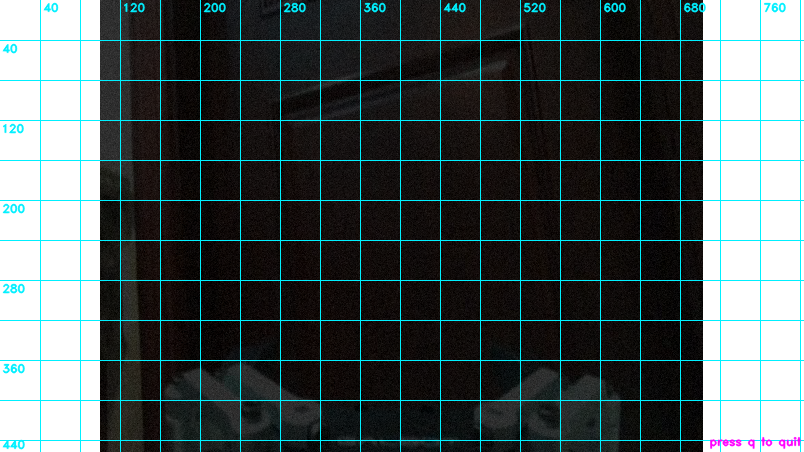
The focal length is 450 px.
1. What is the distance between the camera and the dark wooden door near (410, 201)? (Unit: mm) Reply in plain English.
The dark wooden door near (410, 201) sits about 725 mm away.
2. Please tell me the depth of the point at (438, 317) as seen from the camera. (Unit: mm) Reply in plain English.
The point at (438, 317) sits about 707 mm away.
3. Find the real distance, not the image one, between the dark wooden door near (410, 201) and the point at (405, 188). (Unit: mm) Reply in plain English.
Looks like 18 mm.
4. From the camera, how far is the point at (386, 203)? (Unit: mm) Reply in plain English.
I'd say 732 mm.
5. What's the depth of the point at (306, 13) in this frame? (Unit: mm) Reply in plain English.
It's roughly 781 mm from the lens.
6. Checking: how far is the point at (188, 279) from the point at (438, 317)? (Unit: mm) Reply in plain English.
About 402 mm, straight-line.
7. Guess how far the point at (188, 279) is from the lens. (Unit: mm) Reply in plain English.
The point at (188, 279) sits about 689 mm away.
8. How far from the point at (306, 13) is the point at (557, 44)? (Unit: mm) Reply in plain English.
Roughly 424 mm.
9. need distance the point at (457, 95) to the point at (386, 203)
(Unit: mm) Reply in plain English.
They're about 172 mm apart.
